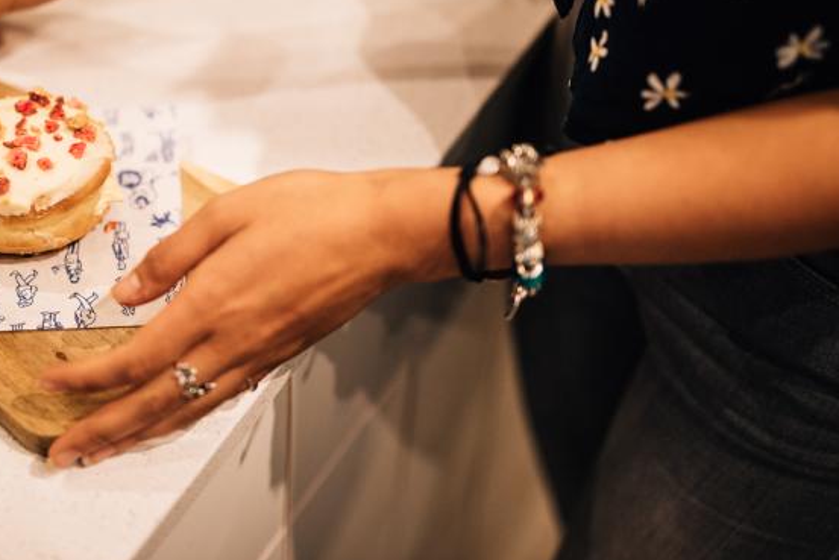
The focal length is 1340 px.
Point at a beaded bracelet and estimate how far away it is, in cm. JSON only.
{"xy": [524, 219], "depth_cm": 53.8}
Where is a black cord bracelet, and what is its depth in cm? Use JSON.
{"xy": [480, 229], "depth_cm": 54.5}
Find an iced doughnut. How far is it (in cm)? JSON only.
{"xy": [20, 173], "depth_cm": 60.5}
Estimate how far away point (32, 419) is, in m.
0.573
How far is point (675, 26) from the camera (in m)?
0.527
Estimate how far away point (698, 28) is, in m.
0.523
